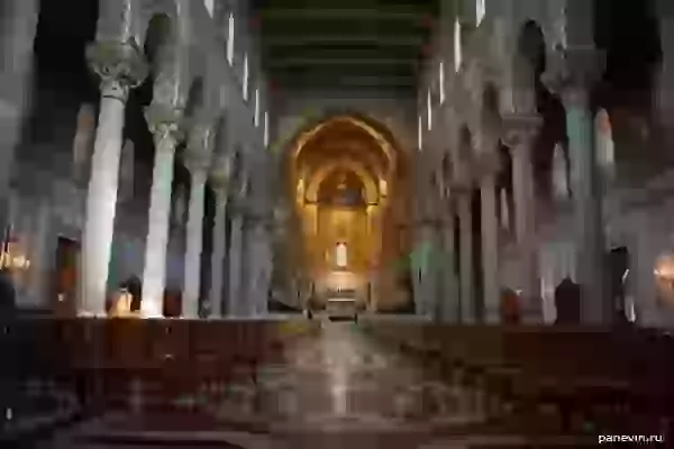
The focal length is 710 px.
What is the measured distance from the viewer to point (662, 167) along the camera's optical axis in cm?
1792

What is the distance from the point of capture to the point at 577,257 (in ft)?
40.1

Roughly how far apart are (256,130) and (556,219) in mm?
11730

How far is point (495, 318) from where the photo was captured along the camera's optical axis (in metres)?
17.5

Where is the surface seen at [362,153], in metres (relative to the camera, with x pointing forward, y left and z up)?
(37.12, -1.33, 3.75)

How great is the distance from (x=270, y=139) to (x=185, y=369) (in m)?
24.5

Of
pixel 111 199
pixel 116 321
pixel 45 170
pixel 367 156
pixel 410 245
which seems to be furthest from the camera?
pixel 367 156

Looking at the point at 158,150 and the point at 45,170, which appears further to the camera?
the point at 45,170

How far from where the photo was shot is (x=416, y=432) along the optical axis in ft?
16.5

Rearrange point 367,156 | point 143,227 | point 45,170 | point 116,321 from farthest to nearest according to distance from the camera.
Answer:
1. point 367,156
2. point 143,227
3. point 45,170
4. point 116,321

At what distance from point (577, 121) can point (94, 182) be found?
27.9 ft

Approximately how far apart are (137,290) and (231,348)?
602 inches

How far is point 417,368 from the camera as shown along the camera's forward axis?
367 inches

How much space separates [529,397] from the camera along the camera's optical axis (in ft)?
18.7

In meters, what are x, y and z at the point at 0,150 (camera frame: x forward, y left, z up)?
(9.73, 4.63, 1.01)

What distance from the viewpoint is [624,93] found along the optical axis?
60.8 feet

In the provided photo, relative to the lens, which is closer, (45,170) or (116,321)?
(116,321)

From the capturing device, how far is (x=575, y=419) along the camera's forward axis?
16.8 feet

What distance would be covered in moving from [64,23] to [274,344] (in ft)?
31.7

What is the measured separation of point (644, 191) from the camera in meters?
19.0

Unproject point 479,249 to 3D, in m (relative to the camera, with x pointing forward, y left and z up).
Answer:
(22.31, -4.48, -0.80)

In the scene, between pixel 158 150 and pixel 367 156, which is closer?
pixel 158 150

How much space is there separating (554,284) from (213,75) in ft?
37.9
